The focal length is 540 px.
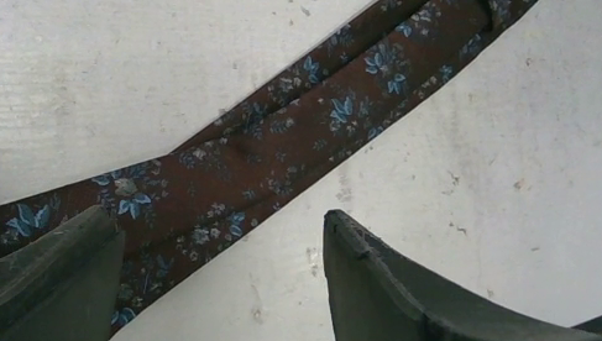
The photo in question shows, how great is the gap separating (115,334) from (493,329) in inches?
6.92

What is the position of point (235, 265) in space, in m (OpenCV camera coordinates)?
(-0.030, 0.043, 0.241)

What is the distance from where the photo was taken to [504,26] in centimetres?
33.5

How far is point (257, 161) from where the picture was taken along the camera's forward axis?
236 millimetres

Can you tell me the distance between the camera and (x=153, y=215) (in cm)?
20.7

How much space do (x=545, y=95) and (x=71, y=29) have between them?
0.996 ft

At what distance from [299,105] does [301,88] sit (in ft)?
0.06

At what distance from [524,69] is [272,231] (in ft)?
0.70

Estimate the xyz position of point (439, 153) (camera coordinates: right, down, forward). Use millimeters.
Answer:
(77, -10, 315)

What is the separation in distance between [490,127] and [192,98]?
0.639 feet

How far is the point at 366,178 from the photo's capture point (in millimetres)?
285

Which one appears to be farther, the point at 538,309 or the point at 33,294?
the point at 538,309

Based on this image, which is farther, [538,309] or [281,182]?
[538,309]

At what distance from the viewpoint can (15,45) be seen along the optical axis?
0.630ft

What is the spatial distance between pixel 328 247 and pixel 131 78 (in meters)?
0.12

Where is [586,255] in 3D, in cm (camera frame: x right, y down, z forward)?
(19.3, 5.7, 38.9)

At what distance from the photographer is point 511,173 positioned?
0.35 meters

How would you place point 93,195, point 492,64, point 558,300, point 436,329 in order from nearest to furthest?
point 436,329, point 93,195, point 492,64, point 558,300

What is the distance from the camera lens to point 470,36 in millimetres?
315

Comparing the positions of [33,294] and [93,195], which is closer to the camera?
[33,294]

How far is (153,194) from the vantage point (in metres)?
0.21

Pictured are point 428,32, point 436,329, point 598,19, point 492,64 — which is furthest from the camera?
point 598,19

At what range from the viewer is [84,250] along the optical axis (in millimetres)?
111
